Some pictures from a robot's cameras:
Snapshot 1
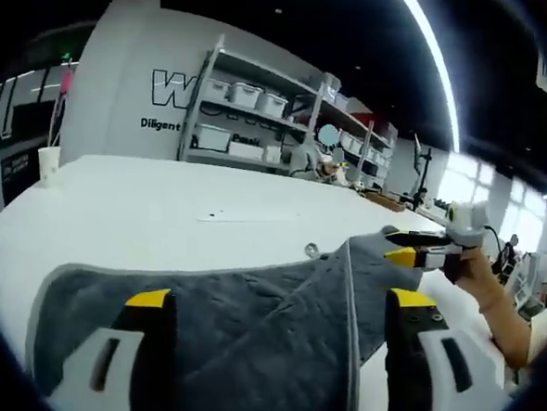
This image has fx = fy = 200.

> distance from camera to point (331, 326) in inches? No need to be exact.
approx. 6 inches
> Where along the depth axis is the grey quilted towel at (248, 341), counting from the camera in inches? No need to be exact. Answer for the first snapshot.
approx. 5 inches
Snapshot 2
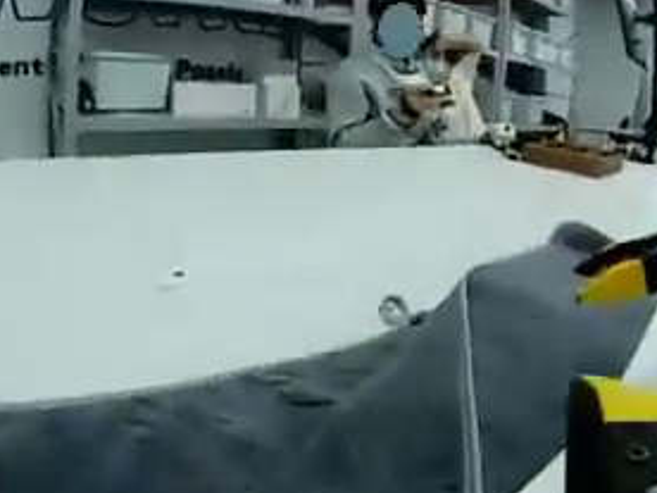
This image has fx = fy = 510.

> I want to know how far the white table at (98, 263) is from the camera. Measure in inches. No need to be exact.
approx. 17 inches
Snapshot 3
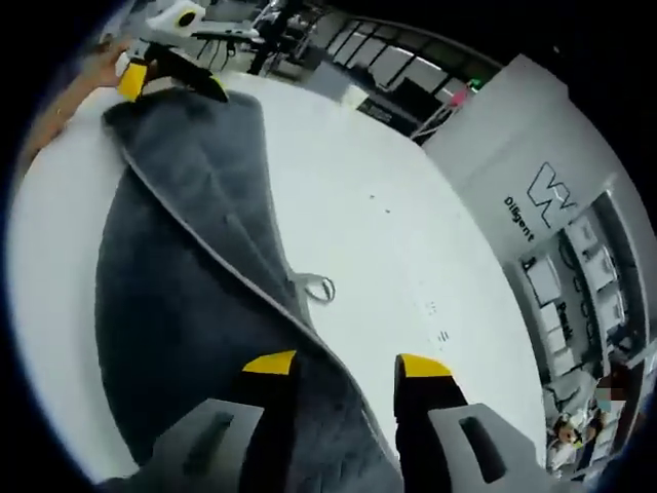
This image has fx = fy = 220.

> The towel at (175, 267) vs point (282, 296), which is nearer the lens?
the towel at (175, 267)
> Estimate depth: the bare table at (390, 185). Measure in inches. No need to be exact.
approx. 16 inches
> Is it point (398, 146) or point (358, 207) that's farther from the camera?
point (398, 146)
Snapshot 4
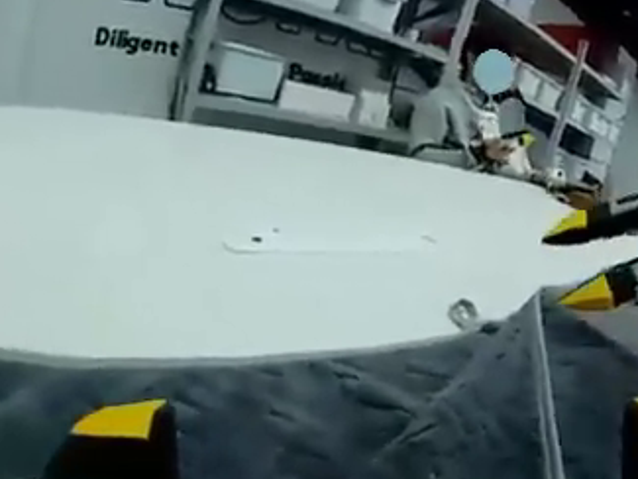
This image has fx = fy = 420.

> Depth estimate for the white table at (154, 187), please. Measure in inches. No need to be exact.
approx. 18 inches
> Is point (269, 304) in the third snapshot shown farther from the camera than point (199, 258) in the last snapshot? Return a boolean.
false
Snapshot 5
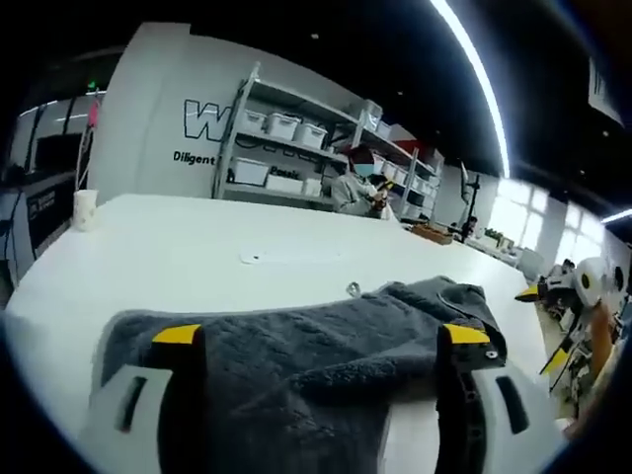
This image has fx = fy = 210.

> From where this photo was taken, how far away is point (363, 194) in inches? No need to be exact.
approx. 64 inches
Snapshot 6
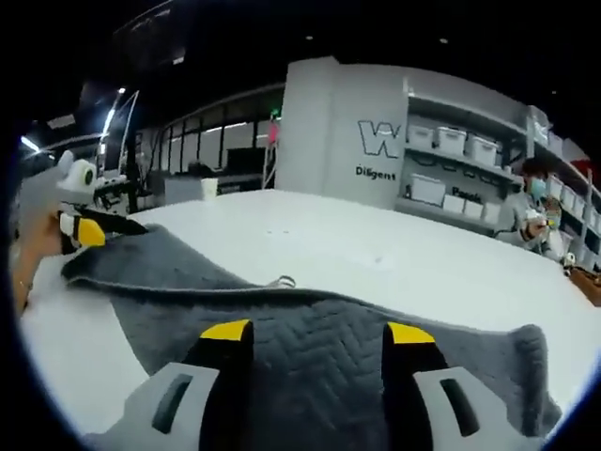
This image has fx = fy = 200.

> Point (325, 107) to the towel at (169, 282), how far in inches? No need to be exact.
approx. 106 inches
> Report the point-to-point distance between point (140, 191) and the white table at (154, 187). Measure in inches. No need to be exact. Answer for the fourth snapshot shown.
approx. 1 inch
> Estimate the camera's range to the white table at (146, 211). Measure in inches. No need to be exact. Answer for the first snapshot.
approx. 11 inches
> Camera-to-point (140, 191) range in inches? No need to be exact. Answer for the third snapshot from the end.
approx. 17 inches
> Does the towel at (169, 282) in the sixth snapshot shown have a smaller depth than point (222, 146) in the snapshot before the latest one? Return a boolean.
true
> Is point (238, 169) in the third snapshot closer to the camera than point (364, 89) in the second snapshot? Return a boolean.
true
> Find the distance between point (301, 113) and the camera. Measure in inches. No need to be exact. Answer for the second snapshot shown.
approx. 108 inches
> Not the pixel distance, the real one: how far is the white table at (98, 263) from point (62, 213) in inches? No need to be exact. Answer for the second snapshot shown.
approx. 7 inches
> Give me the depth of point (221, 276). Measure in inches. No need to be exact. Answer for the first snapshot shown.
approx. 8 inches
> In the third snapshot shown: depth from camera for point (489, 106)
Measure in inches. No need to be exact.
approx. 59 inches
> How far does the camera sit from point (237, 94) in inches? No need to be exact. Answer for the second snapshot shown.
approx. 98 inches
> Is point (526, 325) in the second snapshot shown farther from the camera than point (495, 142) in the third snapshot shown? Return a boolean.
false
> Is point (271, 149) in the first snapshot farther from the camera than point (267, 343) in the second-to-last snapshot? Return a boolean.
true
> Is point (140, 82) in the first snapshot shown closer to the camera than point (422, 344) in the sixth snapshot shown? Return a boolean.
false
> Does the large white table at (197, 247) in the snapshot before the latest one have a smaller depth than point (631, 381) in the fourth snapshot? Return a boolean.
false
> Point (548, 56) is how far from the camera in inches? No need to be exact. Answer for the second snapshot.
approx. 157 inches
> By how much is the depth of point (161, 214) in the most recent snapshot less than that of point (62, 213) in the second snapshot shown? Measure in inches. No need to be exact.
4 inches
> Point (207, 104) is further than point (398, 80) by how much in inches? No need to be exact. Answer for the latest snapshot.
approx. 61 inches
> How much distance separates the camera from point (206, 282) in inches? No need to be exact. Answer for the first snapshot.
approx. 7 inches
